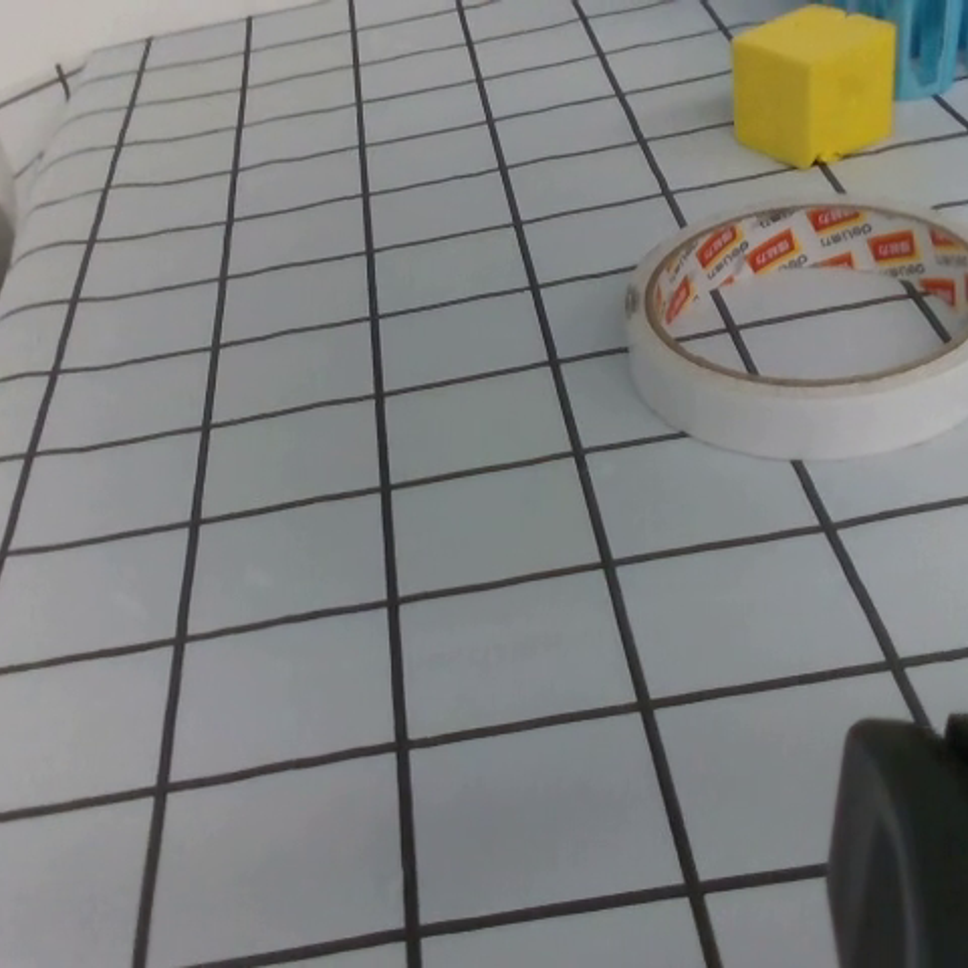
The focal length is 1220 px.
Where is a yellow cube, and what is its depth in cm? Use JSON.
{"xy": [815, 69], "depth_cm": 36.6}
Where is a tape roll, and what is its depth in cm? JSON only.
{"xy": [906, 404], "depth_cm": 27.6}
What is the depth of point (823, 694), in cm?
23.4
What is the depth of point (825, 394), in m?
0.276
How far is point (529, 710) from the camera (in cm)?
24.3
